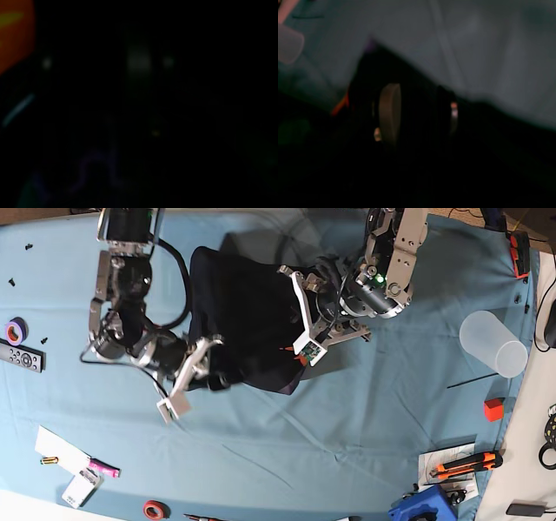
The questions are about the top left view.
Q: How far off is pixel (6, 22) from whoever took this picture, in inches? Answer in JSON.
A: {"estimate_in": 4.7}
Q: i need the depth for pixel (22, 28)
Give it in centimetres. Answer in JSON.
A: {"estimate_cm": 12.0}
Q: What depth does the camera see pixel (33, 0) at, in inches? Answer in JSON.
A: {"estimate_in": 4.8}
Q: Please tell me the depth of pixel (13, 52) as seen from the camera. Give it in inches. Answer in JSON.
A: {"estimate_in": 4.7}
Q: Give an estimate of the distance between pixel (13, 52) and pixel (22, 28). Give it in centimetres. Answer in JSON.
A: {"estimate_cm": 1.1}
